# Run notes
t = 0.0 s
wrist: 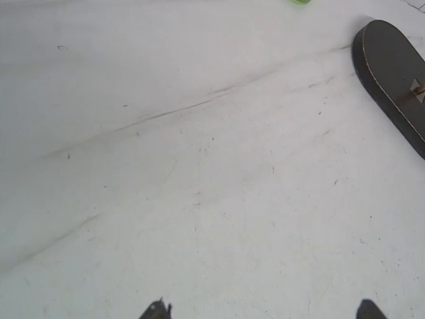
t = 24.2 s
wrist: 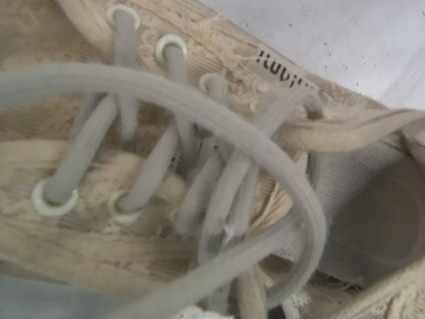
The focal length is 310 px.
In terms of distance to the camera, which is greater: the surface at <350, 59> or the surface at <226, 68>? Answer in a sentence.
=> In terms of distance to the camera, between the surface at <350, 59> and the surface at <226, 68> the larger belongs to the surface at <350, 59>.
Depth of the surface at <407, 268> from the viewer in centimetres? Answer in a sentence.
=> The surface at <407, 268> lies at roughly 8.7 cm from the camera.
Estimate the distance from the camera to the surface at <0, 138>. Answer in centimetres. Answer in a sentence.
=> From where the picture was taken, the surface at <0, 138> is about 7.5 cm away.
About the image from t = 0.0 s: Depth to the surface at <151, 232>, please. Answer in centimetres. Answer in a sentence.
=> Looking through the camera, the surface at <151, 232> is about 23.5 cm away.
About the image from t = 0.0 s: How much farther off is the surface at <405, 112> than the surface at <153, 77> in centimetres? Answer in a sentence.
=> Subtracting the depth of the surface at <153, 77> from that of the surface at <405, 112> gives 9.5 cm.
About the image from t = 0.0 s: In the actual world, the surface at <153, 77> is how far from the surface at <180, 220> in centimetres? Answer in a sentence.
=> The surface at <153, 77> and the surface at <180, 220> are 11.2 cm apart.
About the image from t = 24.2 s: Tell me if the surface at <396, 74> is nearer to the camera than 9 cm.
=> no
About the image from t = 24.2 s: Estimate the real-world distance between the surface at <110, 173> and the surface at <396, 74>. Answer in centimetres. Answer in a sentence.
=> The direct distance between the surface at <110, 173> and the surface at <396, 74> works out to 19.1 cm.
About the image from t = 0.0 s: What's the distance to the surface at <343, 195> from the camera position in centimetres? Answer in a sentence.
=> From where the picture was taken, the surface at <343, 195> is about 31.4 cm away.
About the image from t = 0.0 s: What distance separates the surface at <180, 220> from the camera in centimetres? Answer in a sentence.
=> From where the picture was taken, the surface at <180, 220> is about 24.5 cm away.
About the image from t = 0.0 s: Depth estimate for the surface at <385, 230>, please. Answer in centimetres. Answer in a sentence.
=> The distance between the camera and the surface at <385, 230> comes out to 32.6 cm.
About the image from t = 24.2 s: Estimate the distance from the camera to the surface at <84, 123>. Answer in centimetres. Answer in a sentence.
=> Judging by eye, the surface at <84, 123> is 7.5 cm from the camera.
